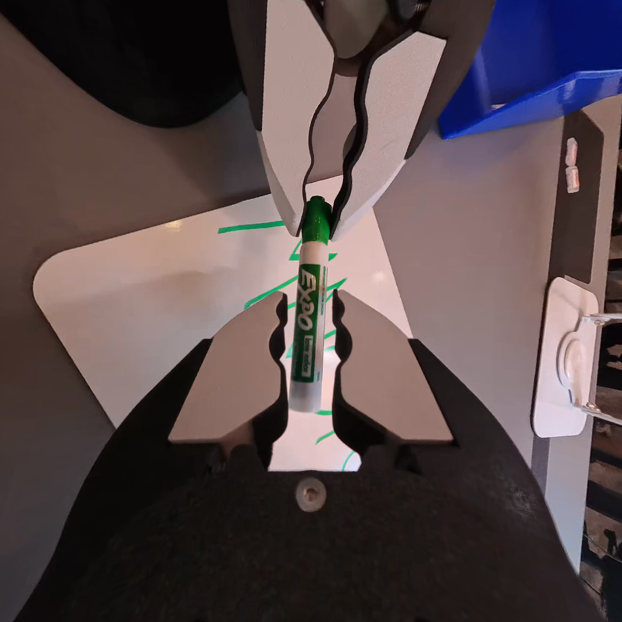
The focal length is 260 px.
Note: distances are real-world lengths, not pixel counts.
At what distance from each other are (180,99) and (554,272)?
0.487 metres

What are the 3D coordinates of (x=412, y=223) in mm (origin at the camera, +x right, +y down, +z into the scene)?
(97, -84, 251)

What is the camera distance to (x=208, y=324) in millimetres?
171

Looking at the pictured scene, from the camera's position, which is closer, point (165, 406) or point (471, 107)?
point (165, 406)

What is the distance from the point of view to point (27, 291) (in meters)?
0.133

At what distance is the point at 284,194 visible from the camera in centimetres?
13.2

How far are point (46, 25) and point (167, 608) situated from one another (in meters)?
0.222

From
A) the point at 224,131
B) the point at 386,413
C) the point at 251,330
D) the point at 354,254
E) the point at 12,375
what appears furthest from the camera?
the point at 354,254

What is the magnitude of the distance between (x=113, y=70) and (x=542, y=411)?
0.547 m

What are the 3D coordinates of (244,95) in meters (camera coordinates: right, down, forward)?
(-0.045, -0.148, 0.179)

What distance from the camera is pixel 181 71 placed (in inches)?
5.81

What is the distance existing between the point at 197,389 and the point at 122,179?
5.71 inches

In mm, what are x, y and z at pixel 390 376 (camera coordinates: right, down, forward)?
(24, 20, 79)

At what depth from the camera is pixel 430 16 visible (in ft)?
0.311

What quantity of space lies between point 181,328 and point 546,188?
0.484 meters

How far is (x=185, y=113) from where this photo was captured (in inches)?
6.14

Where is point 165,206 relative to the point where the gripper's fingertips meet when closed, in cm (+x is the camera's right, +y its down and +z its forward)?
(-8.9, -5.6, 1.5)

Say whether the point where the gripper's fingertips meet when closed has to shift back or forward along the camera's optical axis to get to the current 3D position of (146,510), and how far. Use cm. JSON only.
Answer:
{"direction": "back", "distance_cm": 9.7}

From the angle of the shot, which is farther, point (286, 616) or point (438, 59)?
point (438, 59)

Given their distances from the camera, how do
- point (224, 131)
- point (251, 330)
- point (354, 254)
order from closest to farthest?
point (251, 330)
point (224, 131)
point (354, 254)

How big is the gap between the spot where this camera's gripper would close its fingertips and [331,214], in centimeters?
5.0

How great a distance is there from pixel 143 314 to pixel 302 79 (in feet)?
0.471

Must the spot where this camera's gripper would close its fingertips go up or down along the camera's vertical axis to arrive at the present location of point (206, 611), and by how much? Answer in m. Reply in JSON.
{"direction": "down", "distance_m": 0.051}

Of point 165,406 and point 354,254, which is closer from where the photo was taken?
point 165,406

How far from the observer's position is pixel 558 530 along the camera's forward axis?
1.320 feet

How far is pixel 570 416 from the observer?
15.78 inches

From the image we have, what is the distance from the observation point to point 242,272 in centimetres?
18.0
